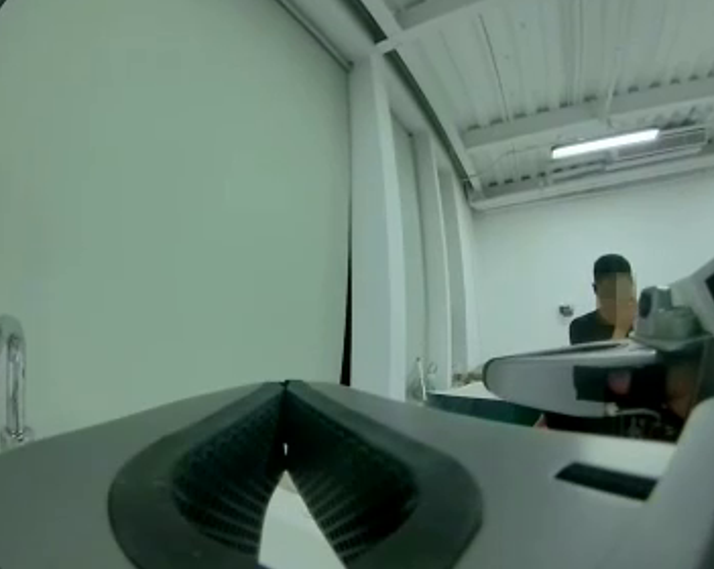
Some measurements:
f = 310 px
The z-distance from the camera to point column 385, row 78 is 71.0in.
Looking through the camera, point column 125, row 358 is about 21.6in away.
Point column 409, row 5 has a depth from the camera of 58.7in.
